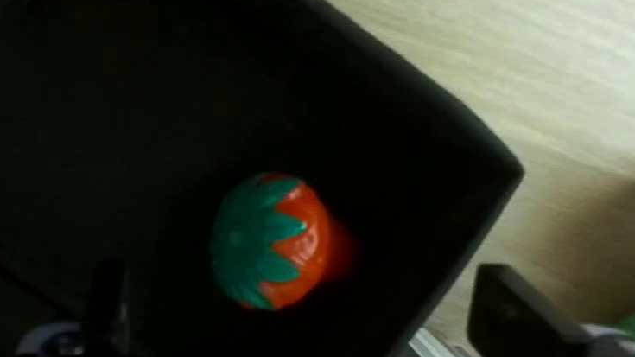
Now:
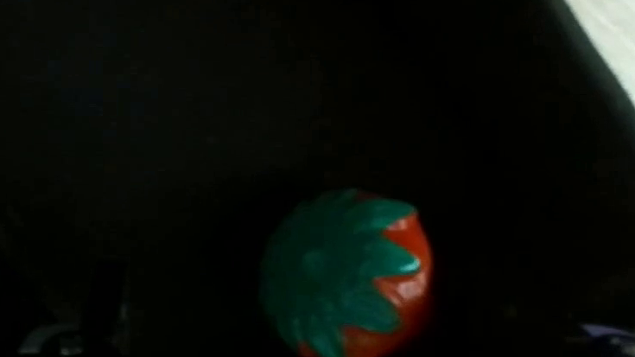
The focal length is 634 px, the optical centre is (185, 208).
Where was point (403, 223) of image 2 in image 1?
[293, 194]
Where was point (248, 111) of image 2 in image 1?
[178, 131]
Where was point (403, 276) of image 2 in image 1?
[296, 236]
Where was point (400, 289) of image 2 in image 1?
[296, 246]
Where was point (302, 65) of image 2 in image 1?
[210, 84]
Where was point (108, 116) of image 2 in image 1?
[75, 164]
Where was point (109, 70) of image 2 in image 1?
[66, 131]
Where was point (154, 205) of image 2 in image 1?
[128, 219]
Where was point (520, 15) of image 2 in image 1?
[317, 29]
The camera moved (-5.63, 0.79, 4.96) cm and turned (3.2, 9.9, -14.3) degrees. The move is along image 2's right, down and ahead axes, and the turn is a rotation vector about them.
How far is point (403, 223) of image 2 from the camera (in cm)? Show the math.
In image 1: (293, 194)
Lens distortion: small
Corrected for the turn = (293, 194) rotated by (-3.2, -9.9, 14.3) degrees = (179, 242)
Disparity in x = 179 - 403 = -224 px
Pixels from centre = 179 - 185 = -6 px
Depth = (focal length * move right - pixels from centre * move ahead) / disparity = (634 * (-5.63) - (-6) * 4.96) / (-224) = (-3569.42 - (-29.76)) / (-224) = -3539.66 / (-224) = 15.8 cm
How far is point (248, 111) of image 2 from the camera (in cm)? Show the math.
In image 1: (178, 131)
Lens distortion: small
Corrected for the turn = (178, 131) rotated by (-3.2, -9.9, 14.3) degrees = (84, 153)
Disparity in x = 84 - 248 = -164 px
Pixels from centre = 84 - 185 = -101 px
Depth = (focal length * move right - pixels from centre * move ahead) / disparity = (634 * (-5.63) - (-101) * 4.96) / (-164) = (-3569.42 - (-500.96)) / (-164) = -3068.46 / (-164) = 18.7 cm
